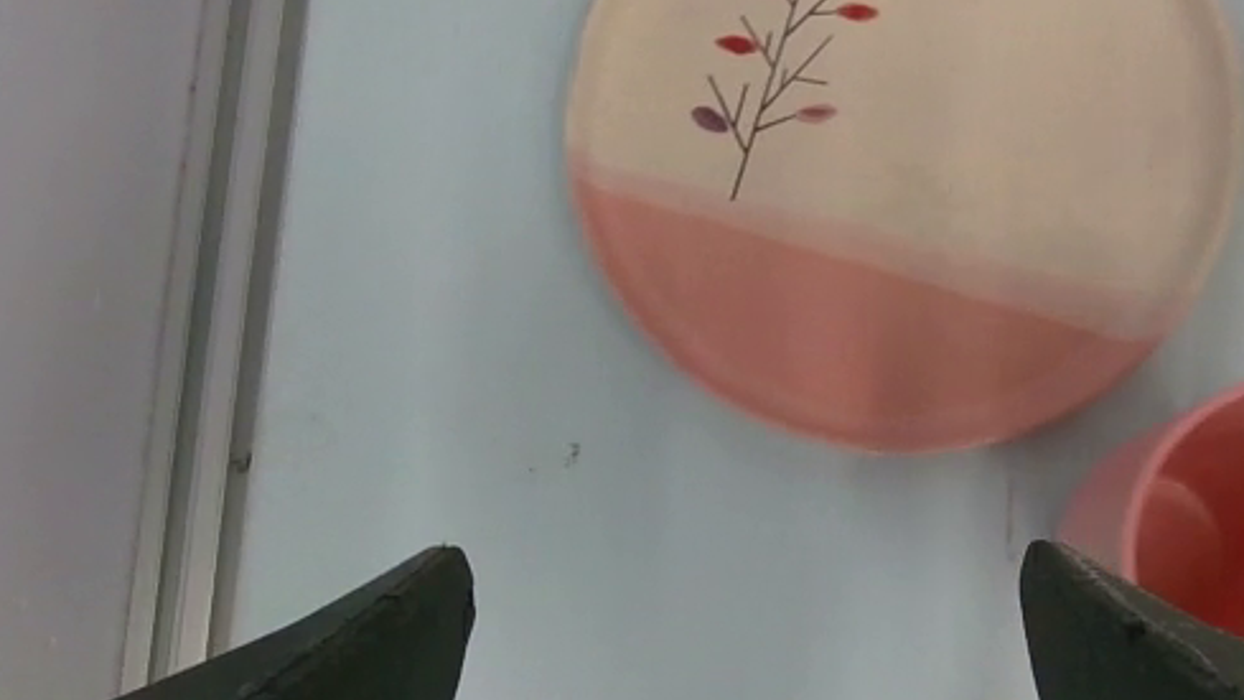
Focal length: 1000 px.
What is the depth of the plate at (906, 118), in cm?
31.2
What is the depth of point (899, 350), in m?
0.31
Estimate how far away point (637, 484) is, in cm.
31.6
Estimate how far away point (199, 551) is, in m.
0.33
